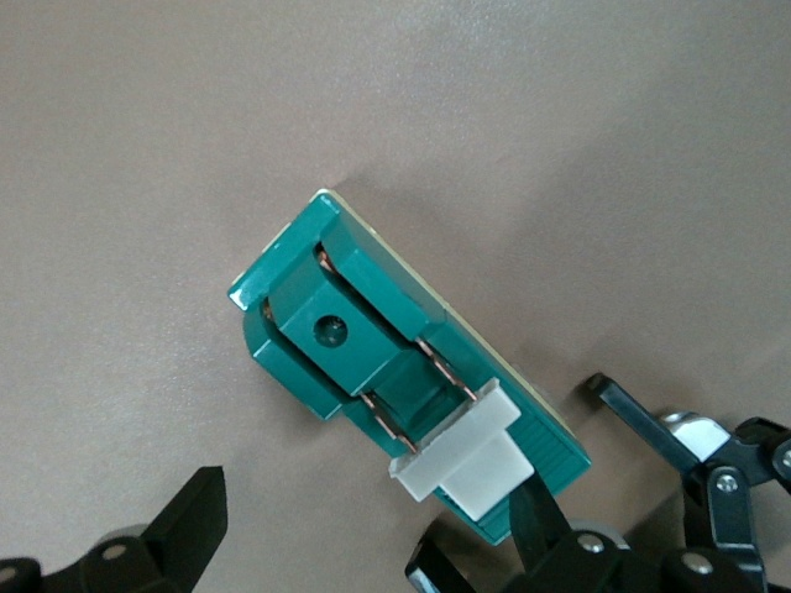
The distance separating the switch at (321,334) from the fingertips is 6cm.
